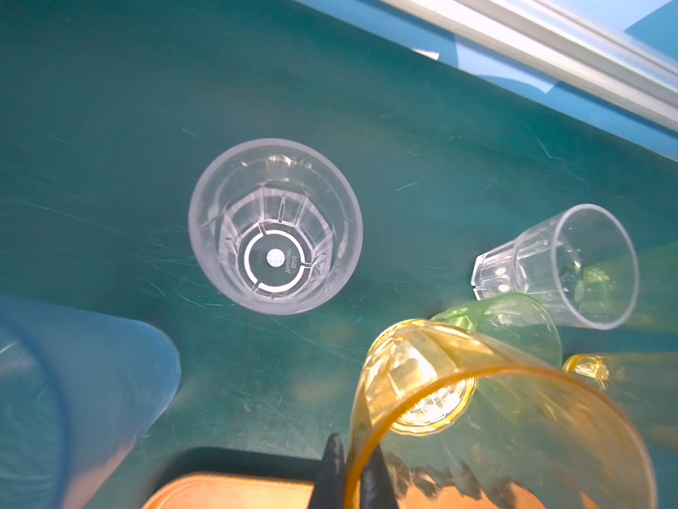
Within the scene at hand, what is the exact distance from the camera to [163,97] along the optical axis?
23.0cm

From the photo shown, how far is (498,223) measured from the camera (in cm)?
29.1

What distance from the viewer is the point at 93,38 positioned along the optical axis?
0.227 meters

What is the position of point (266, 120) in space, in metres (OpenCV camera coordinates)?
(-0.060, -0.102, 0.248)

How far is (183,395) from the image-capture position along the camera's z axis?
0.630ft

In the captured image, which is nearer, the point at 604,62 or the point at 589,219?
the point at 589,219

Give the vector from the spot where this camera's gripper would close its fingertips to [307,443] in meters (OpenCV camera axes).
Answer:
(-0.025, 0.074, 0.116)

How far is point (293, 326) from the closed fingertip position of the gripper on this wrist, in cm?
13.6

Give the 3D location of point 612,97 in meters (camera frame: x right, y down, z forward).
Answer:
(0.255, -0.135, 0.270)

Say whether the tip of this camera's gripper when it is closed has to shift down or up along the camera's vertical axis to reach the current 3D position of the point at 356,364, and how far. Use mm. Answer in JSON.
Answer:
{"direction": "down", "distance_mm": 25}

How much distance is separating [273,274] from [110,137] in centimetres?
14.4

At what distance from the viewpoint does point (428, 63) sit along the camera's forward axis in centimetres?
30.7

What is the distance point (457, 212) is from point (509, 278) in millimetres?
83

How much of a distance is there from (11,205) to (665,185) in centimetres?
67.1

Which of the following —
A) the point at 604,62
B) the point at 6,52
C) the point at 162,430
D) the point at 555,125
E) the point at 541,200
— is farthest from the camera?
the point at 555,125

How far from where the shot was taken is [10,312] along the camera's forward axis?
76 millimetres

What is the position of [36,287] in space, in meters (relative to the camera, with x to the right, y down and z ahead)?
(-0.192, 0.020, 0.186)

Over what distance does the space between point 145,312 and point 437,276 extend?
9.20 inches

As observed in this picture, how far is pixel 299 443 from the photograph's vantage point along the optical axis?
203 mm

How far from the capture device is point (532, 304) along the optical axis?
0.636 ft

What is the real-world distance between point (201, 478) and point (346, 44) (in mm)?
353

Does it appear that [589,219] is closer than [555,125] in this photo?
Yes

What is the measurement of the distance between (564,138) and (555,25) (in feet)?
0.485

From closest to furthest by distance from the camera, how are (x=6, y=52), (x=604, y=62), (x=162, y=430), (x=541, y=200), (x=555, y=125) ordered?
(x=162, y=430), (x=6, y=52), (x=604, y=62), (x=541, y=200), (x=555, y=125)

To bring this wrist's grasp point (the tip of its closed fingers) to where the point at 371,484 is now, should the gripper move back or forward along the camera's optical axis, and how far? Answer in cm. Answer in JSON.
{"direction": "back", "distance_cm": 2.3}

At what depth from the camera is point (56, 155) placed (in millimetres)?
204

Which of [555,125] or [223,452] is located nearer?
[223,452]
